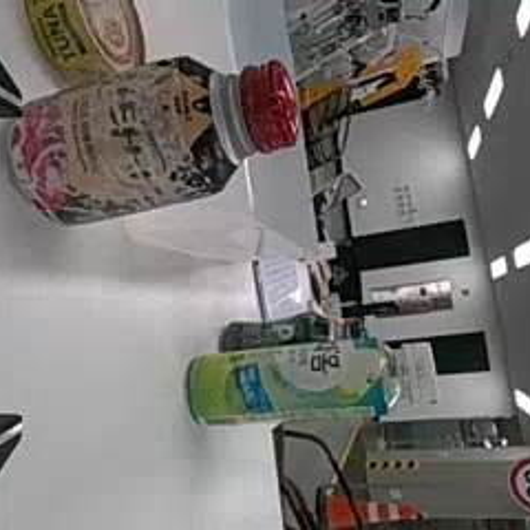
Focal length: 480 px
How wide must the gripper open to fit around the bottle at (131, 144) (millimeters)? 61 mm wide.
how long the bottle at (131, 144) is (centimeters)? My estimate is 13.5 cm.
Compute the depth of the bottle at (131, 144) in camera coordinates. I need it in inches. It's roughly 8.0 in from the lens.
